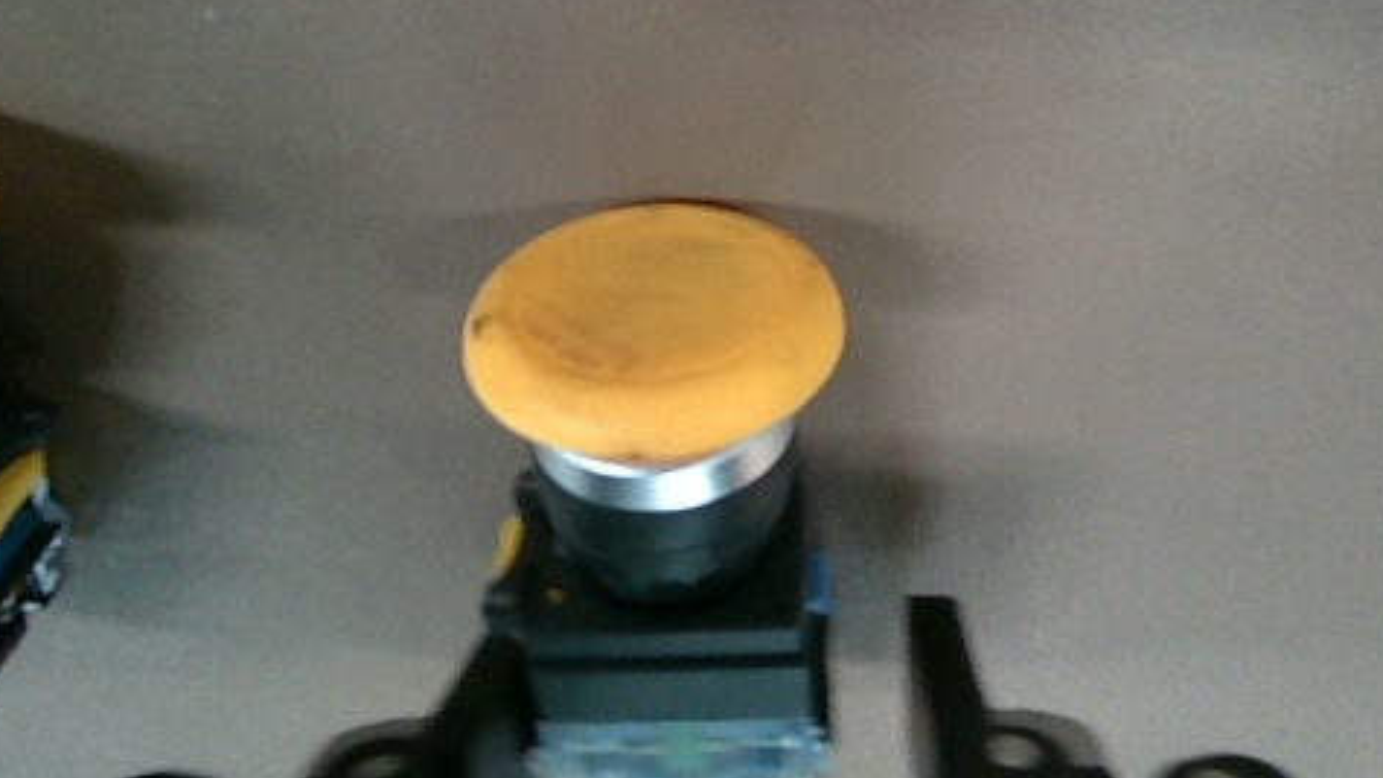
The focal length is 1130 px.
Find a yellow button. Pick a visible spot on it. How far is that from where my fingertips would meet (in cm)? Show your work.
Where the fingertips would meet: at (733, 658), depth: about 16.4 cm
Yellow button: at (650, 333), depth: about 11.2 cm
Ahead = object depth - fingertip depth = 11.2 - 16.4 = -5.2 cm
Right of the fingertips: about -0.5 cm
Down from the fingertips: about -5.2 cm
Straight-line distance = sqrt(ahead^2 + right^2 + down^2) = sqrt((-5.2)^2 + (-0.5)^2 + (-5.2)^2) = 7.4 cm
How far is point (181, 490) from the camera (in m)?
0.153
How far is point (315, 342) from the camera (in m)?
0.141
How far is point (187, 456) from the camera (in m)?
0.149
